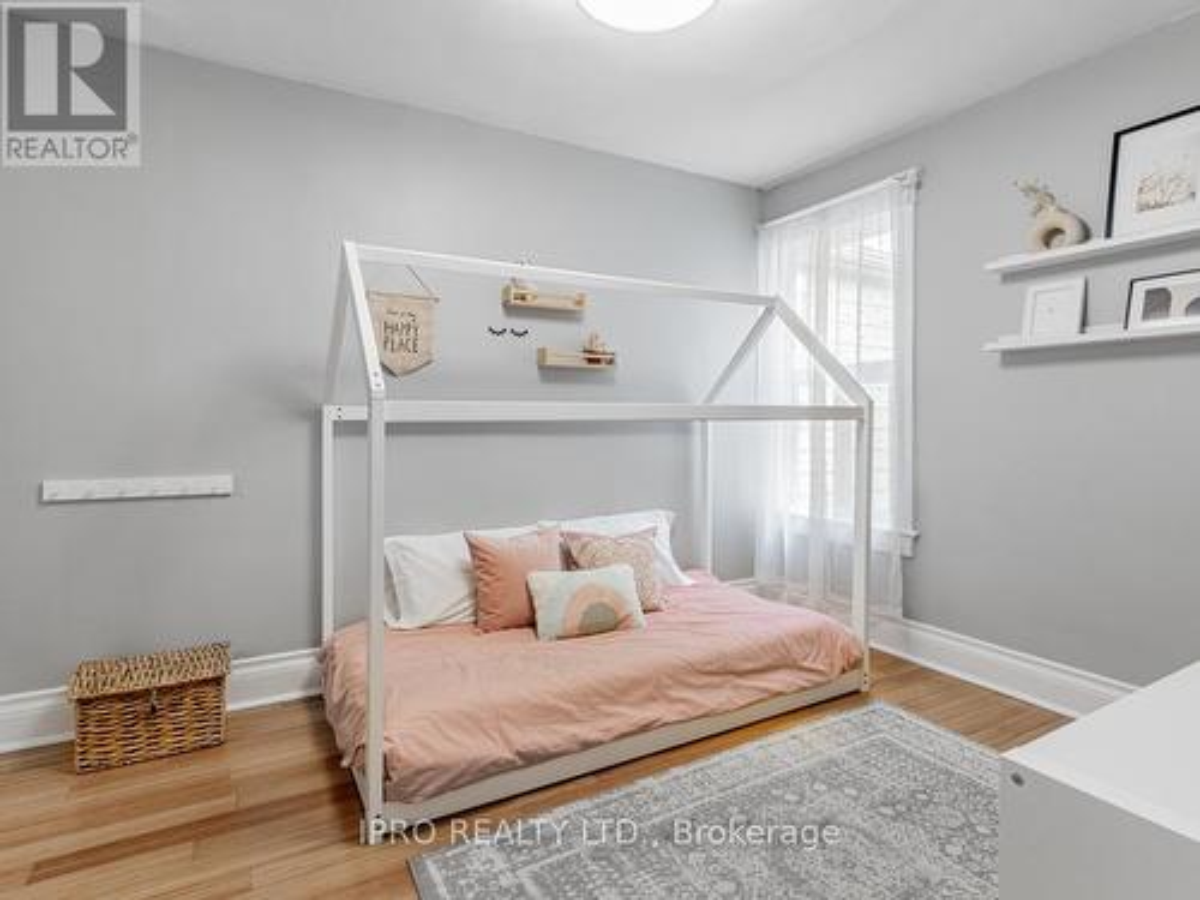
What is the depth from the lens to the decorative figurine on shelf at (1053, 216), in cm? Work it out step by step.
Edge pixels: (1032, 181), (1051, 249)
True size across the view ≈ 26.5 cm
Apparent size = sqrt((1051 - 1032)^2 + (249 - 181)^2) = 71 px
Focal length ≈ 650 px
Depth = focal length * true size / apparent size = 650 * 26.5 / 71 = 242.6 cm
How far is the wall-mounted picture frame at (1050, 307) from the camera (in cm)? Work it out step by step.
Edge pixels: (1023, 307), (1085, 307)
True size across the view ≈ 23.5 cm
Apparent size = 1085 - 1023 = 62 px
Depth = focal length * true size / apparent size = 650 * 23.5 / 62 = 246.4 cm
